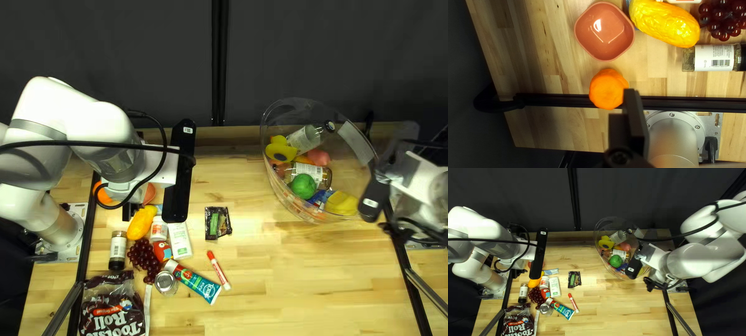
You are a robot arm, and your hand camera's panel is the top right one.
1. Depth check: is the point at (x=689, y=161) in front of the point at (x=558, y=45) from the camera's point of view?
Yes
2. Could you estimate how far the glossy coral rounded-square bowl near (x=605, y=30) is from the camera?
Around 525 millimeters
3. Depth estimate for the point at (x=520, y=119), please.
Around 692 millimeters
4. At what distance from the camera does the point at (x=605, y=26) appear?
Around 521 millimeters
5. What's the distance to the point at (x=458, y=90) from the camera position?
Around 598 millimeters
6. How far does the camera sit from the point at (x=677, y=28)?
Around 454 millimeters
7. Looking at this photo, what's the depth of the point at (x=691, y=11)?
Around 484 millimeters
